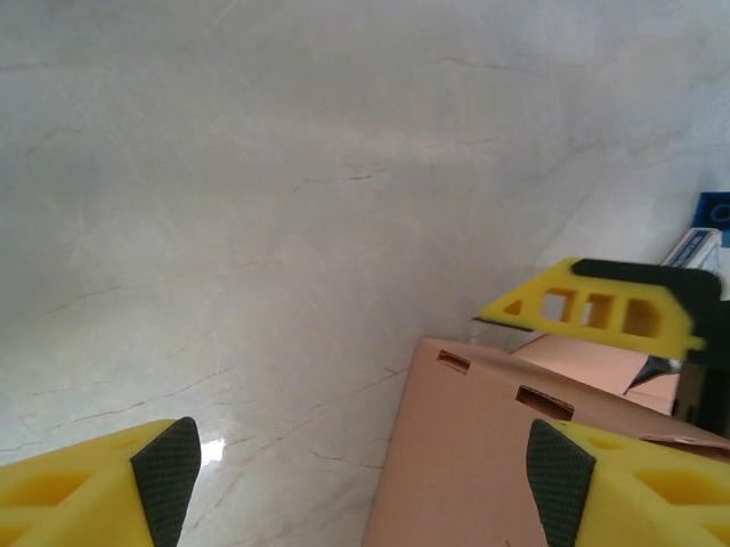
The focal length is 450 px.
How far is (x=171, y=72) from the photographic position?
121 mm

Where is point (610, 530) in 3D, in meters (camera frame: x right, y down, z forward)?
(0.037, 0.037, 0.065)

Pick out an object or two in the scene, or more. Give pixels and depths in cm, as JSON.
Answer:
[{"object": "pale marble-patterned tabletop", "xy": [228, 205], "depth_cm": 13.6}]

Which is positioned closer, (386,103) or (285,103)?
(285,103)

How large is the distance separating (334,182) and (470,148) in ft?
0.23

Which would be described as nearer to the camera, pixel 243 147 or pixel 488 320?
pixel 243 147

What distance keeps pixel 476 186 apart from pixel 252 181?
10.3cm

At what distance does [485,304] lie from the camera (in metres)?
0.21

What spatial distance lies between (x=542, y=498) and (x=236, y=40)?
0.14m

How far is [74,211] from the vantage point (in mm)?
113

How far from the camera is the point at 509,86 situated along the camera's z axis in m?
0.20

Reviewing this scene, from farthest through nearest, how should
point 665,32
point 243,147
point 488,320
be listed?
point 665,32 → point 488,320 → point 243,147

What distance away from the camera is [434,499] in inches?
6.07

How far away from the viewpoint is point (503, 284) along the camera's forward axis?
21.7cm

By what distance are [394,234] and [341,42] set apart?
7.0 cm

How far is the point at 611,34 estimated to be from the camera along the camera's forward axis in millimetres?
241

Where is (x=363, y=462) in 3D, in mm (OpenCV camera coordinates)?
(2, 76, 182)

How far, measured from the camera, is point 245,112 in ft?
0.44
